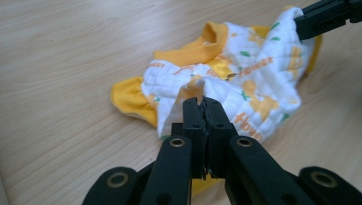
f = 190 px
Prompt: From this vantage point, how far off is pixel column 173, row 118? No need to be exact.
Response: 16 cm

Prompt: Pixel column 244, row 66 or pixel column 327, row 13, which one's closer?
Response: pixel column 327, row 13

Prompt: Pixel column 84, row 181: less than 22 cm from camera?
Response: yes

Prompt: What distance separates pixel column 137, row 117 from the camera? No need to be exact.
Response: 20 cm

